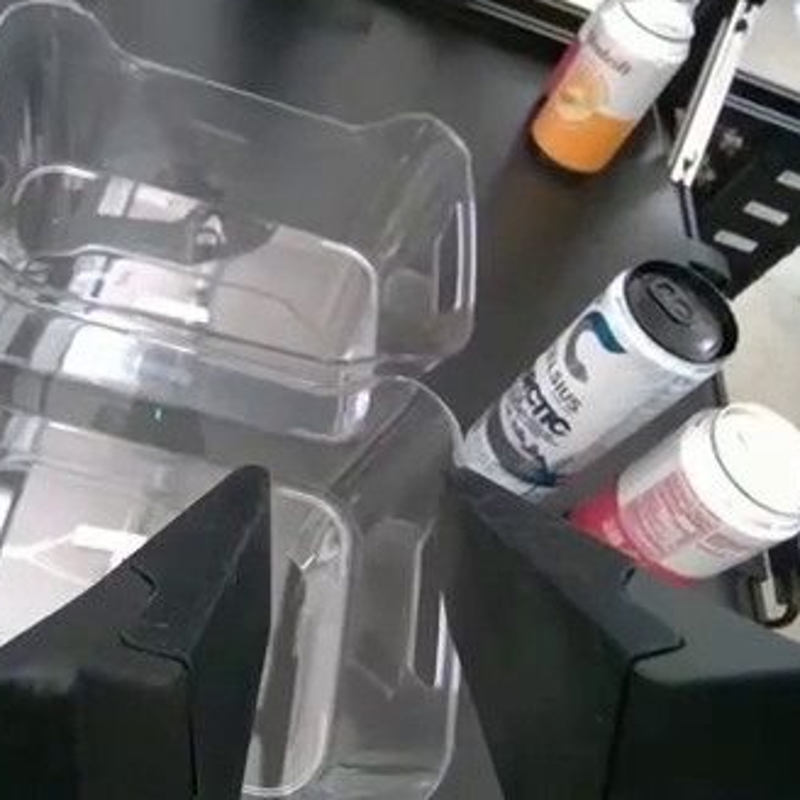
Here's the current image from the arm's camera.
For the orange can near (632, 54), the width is 0.07 metres.
